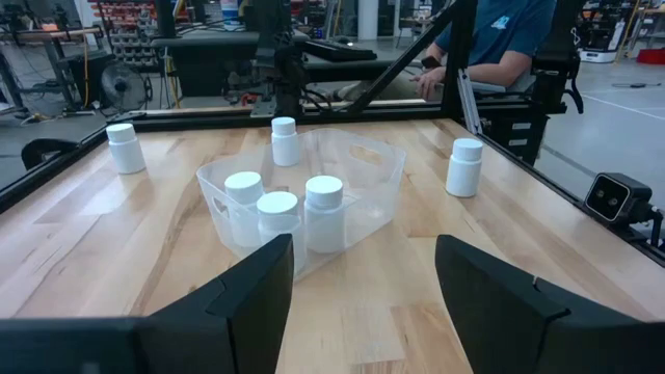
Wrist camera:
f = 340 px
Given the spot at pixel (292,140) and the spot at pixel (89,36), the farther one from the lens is the spot at pixel (89,36).
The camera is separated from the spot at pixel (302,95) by 29.6 inches.
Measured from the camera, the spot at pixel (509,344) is 2.7 inches away.
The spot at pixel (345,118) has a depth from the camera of 29.9 inches.
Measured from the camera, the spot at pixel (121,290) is 12.2 inches away.
